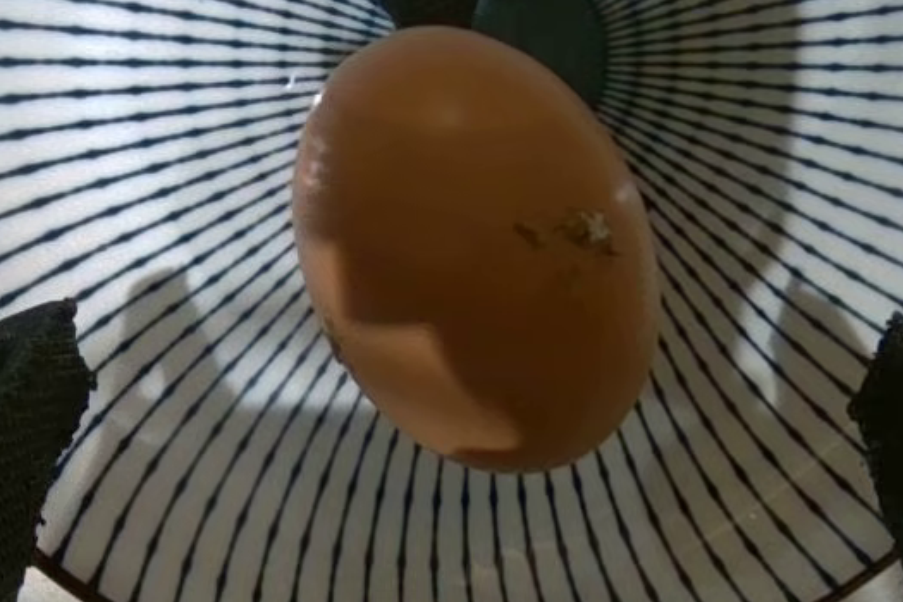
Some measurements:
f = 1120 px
* **camera depth of the brown egg near 479,269 (millimeters):** 121
* **the brown egg near 479,269 grip opening (millimeters):** 39
